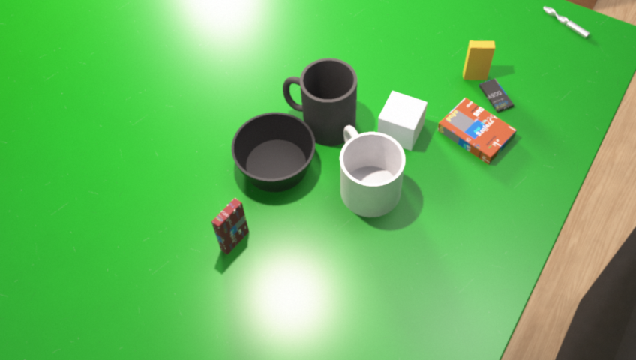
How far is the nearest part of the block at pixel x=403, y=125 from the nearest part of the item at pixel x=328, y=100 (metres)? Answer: About 0.034 m
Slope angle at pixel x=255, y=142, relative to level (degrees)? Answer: About 73°
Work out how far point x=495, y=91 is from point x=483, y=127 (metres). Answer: About 0.079 m
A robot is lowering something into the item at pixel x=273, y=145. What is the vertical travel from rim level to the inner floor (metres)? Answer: About 0.046 m
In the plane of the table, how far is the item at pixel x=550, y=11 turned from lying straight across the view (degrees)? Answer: About 49°
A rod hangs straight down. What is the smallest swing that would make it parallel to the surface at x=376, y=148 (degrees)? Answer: About 0°
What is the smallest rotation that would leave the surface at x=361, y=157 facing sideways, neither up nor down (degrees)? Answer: About 0°
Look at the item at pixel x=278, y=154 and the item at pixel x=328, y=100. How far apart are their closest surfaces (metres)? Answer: About 0.007 m
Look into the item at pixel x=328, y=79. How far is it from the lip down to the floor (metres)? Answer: About 0.098 m
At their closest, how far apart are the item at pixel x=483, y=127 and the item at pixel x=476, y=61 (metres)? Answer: About 0.048 m
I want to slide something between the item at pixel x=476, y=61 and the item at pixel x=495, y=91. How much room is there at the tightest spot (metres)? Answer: About 0.006 m
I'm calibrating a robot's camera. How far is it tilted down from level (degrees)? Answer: About 58°
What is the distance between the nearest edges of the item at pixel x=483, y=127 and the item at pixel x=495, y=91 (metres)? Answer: About 0.020 m
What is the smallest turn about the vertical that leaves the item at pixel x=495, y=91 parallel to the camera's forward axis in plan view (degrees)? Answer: About 19°
